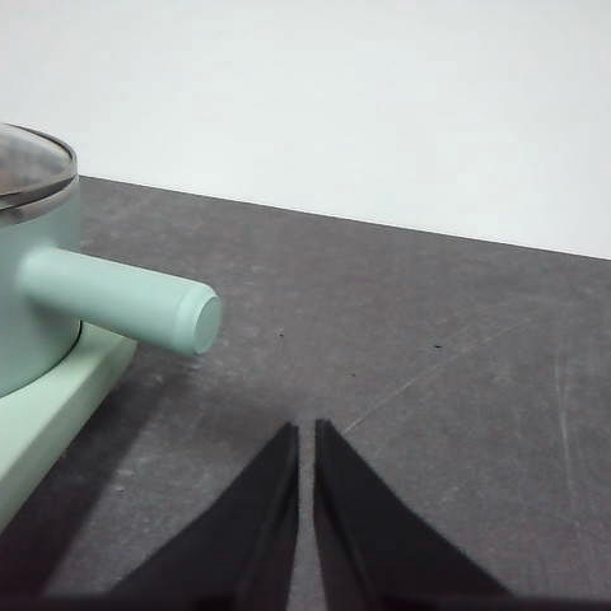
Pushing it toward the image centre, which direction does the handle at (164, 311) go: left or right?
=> Right.
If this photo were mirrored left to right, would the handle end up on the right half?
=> Yes.
